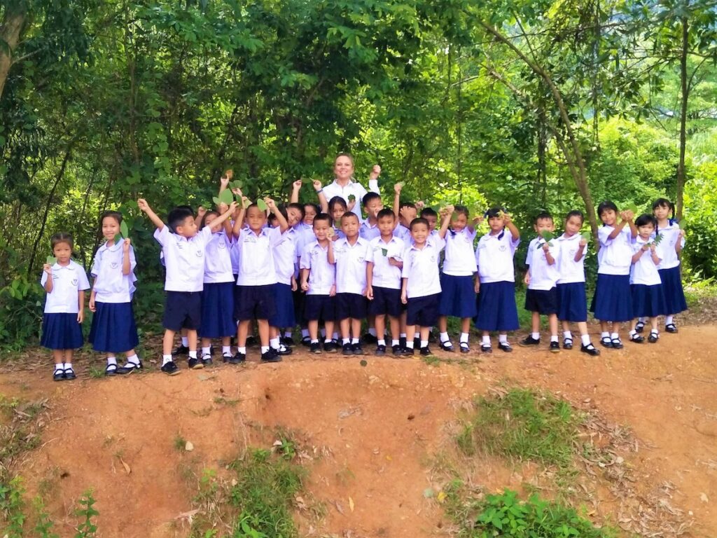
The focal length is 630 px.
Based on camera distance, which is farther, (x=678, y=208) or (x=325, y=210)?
(x=678, y=208)

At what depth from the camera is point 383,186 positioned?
8523 mm

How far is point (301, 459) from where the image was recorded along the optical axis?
5137 millimetres

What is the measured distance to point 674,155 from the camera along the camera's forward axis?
15.9 meters

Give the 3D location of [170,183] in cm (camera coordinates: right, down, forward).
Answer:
(-215, -98, 726)

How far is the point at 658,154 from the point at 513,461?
13197 mm

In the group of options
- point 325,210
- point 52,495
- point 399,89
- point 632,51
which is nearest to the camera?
point 52,495

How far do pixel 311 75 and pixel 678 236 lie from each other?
186 inches

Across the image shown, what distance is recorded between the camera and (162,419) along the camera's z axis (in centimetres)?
519

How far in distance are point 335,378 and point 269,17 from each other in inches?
157

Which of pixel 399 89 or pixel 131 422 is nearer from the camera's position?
pixel 131 422

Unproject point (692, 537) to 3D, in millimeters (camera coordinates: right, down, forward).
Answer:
(2579, 2071, 4895)

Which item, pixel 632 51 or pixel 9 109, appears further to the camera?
pixel 632 51

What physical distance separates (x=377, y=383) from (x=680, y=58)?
7.42m

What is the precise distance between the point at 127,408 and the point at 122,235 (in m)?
1.53

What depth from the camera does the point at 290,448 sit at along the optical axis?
514cm

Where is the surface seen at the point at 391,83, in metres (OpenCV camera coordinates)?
(0.37, -2.11, 7.21)

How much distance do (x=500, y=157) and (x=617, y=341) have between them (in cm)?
453

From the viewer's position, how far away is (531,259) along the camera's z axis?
682cm

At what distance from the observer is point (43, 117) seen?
7.75 meters

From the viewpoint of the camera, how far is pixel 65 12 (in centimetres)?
605

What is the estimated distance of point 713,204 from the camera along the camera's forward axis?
44.9ft

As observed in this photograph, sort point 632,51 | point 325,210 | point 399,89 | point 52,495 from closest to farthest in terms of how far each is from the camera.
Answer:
point 52,495
point 325,210
point 399,89
point 632,51
